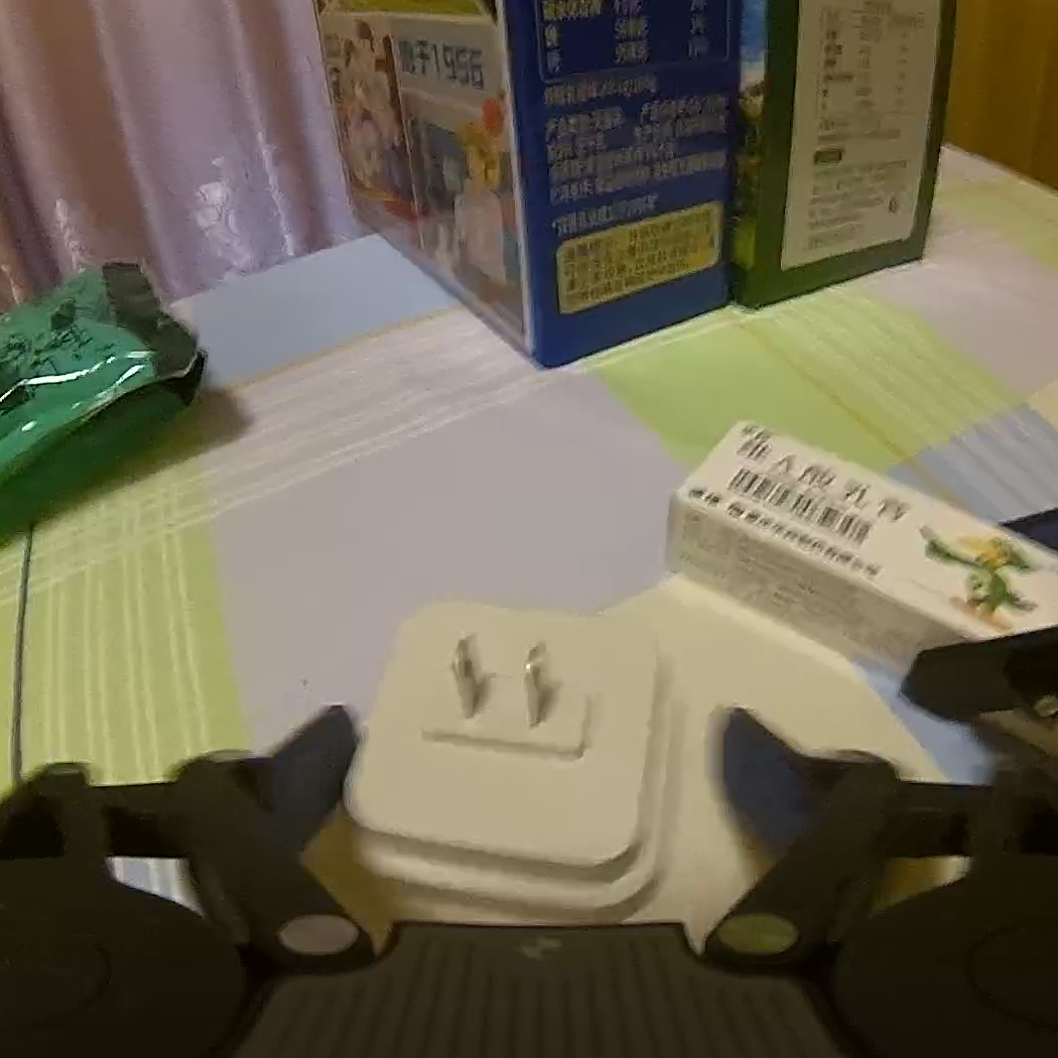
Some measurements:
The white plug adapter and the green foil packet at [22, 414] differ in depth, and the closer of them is the white plug adapter.
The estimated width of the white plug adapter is 59 millimeters.
